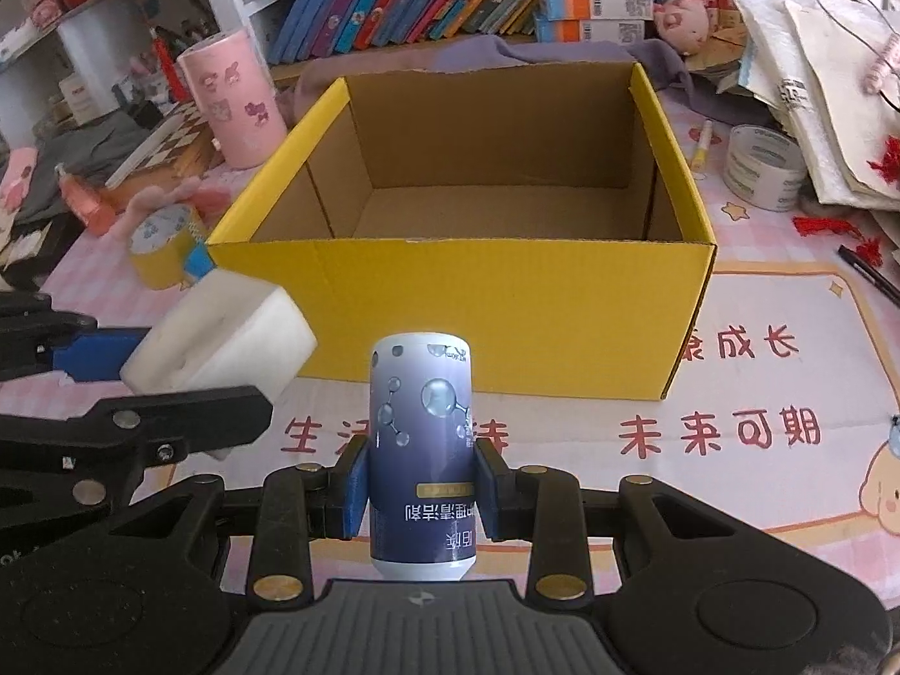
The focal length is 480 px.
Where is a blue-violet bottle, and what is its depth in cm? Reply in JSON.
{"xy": [420, 451], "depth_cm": 12.3}
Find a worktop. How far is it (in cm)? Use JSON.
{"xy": [757, 451], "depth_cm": 21.7}
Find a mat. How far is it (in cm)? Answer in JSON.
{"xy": [757, 355], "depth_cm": 25.3}
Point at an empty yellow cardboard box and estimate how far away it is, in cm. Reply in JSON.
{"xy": [499, 315], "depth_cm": 22.4}
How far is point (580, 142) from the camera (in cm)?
35.3
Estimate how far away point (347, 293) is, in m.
0.227
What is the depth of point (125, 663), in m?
0.036
